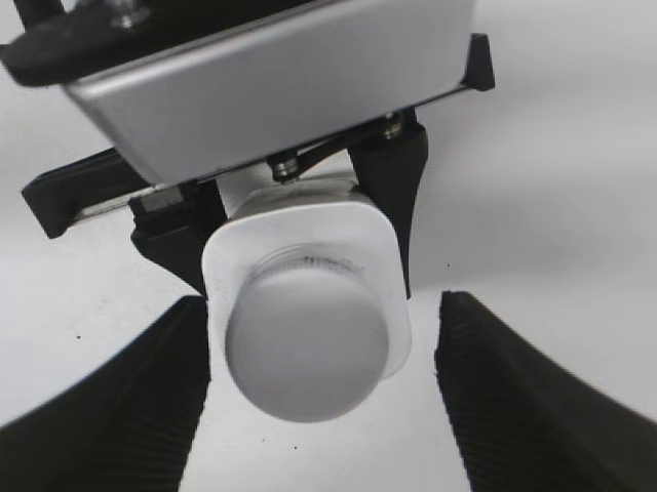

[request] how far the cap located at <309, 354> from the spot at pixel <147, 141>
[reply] Close to 6.1 centimeters.
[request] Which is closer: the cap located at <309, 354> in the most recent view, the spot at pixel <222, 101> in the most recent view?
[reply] The spot at pixel <222, 101> in the most recent view is closer to the camera.
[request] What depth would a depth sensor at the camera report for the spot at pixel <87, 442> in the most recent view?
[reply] It's 6.6 centimeters away.
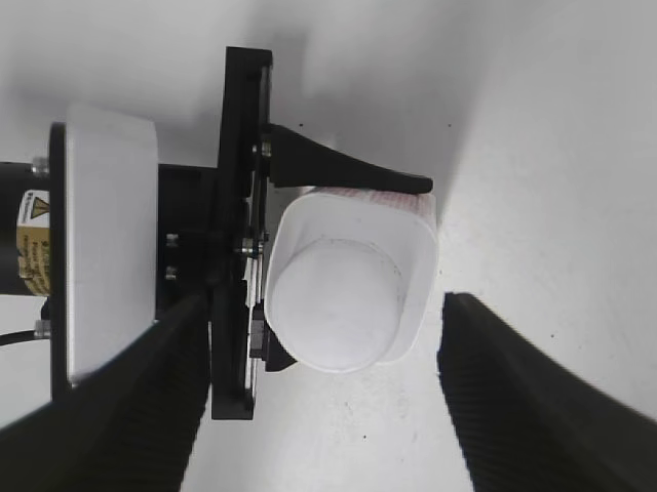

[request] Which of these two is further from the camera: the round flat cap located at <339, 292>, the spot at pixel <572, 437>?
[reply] Farther: the round flat cap located at <339, 292>
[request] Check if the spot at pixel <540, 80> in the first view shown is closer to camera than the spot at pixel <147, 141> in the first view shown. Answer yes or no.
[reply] no
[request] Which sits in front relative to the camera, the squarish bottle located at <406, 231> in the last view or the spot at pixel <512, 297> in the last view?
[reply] That's the squarish bottle located at <406, 231> in the last view.
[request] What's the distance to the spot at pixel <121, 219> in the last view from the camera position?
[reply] The depth is 12.9 centimeters.
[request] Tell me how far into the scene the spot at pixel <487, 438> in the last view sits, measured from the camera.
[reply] It's roughly 9.3 centimeters from the lens.
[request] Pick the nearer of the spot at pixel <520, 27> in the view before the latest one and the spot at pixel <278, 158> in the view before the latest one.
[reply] The nearer one is the spot at pixel <278, 158> in the view before the latest one.
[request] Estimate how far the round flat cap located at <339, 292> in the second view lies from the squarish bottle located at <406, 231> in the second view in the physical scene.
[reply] Roughly 3.5 centimeters.
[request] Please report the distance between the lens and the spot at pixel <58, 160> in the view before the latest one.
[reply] Roughly 24.0 centimeters.
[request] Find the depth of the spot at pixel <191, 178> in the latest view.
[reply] 19.3 centimeters.
